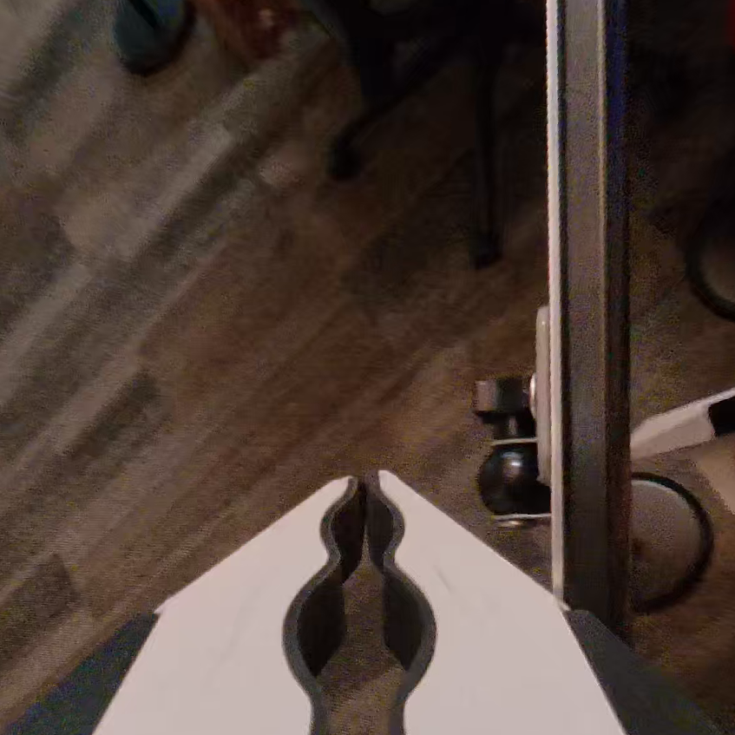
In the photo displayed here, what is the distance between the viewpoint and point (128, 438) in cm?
170.4

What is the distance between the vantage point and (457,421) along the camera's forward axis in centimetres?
137.8

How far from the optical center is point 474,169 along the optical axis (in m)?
1.361

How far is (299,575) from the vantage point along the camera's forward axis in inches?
3.85

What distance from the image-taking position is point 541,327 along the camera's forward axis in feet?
0.536

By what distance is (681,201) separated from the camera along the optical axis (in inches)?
52.24

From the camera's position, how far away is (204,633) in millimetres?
86

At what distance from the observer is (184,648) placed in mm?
83

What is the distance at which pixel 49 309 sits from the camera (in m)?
1.915
